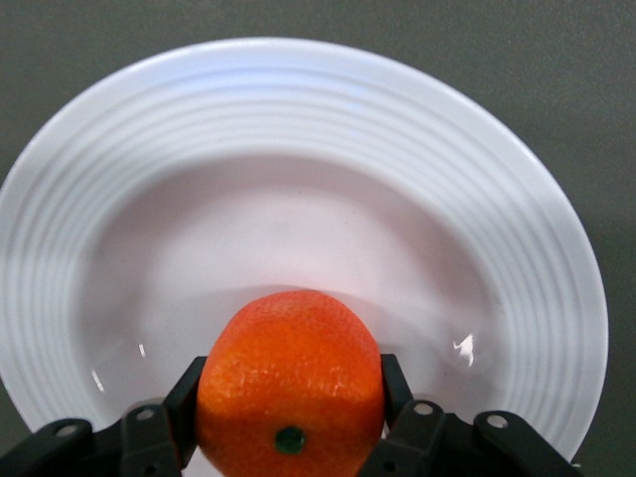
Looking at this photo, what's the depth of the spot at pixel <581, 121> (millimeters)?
Depth: 131 mm.
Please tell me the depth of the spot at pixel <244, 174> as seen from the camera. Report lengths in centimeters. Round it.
Looks like 13 cm.
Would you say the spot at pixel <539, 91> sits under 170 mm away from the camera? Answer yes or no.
yes
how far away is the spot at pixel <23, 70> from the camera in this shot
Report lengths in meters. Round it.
The depth is 0.14 m.
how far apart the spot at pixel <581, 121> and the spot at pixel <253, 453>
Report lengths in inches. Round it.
It comes to 6 in.
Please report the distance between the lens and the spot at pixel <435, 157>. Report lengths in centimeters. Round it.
11 cm, roughly.
